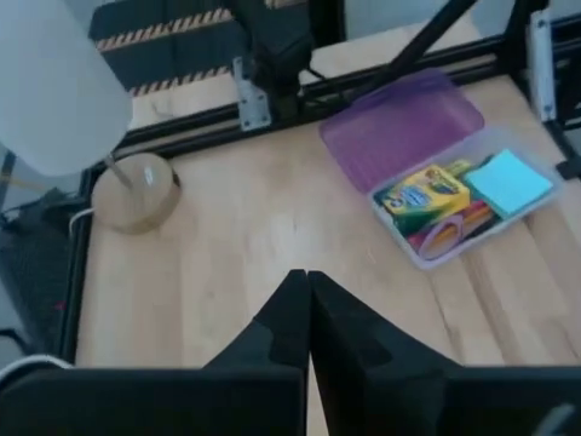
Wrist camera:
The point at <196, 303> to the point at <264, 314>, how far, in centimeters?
48.7 centimeters.
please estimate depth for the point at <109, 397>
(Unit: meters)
0.035 meters.
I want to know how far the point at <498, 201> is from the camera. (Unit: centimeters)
51.2 centimeters.
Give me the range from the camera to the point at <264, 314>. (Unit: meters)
0.078 meters.
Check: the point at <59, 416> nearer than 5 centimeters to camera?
Yes.
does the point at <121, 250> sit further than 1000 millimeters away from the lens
No.
